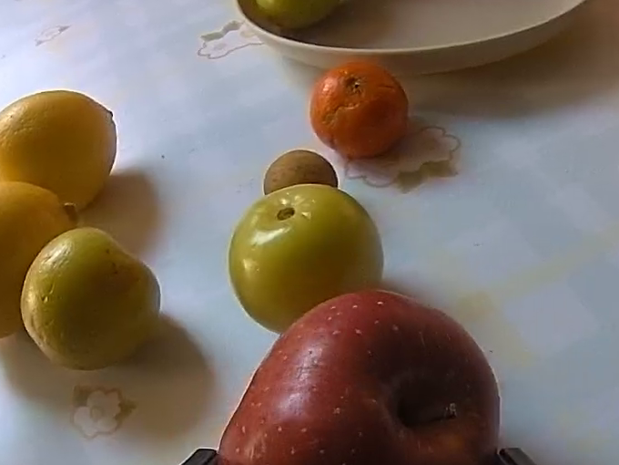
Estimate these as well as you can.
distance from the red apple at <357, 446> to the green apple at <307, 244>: 3.4 in
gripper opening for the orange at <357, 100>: 1.5 in
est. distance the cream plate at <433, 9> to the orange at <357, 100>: 4.6 in
